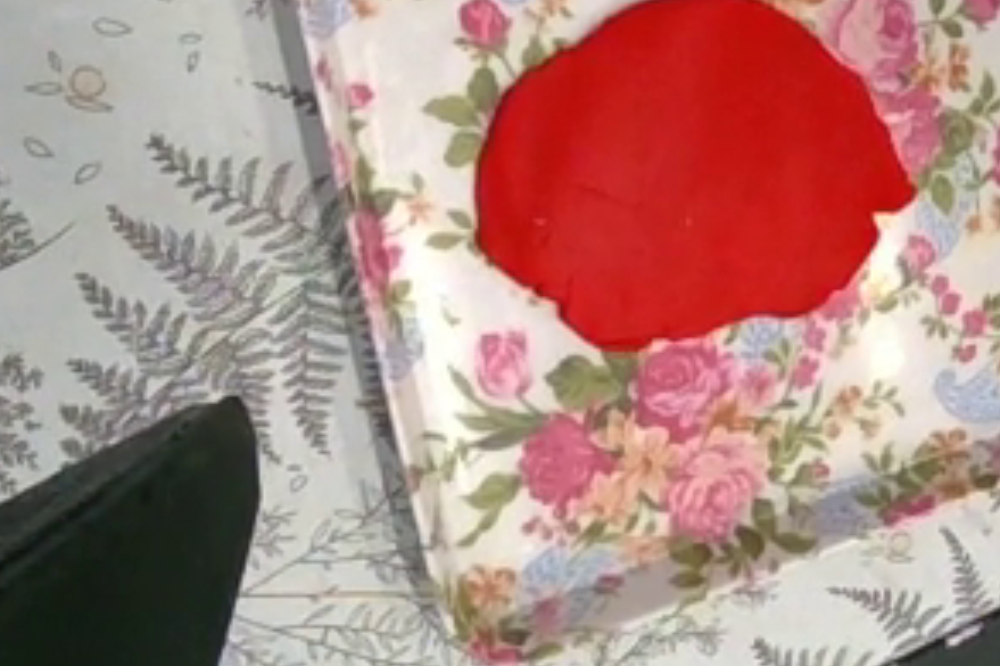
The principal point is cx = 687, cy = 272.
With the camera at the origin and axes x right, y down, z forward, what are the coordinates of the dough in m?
(0.001, -0.029, 0.407)

